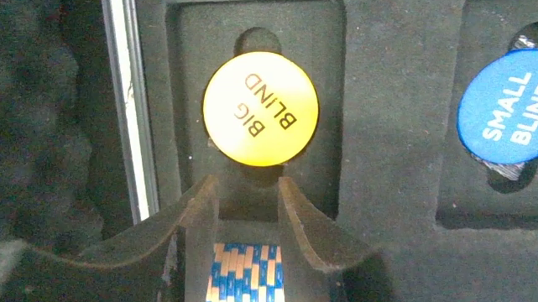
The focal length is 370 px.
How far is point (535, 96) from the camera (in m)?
0.145
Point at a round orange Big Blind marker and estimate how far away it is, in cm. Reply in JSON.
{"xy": [259, 106], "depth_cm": 15.7}
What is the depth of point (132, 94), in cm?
14.4
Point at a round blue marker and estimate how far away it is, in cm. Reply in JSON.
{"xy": [521, 100], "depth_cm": 14.6}
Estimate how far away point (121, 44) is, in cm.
13.8
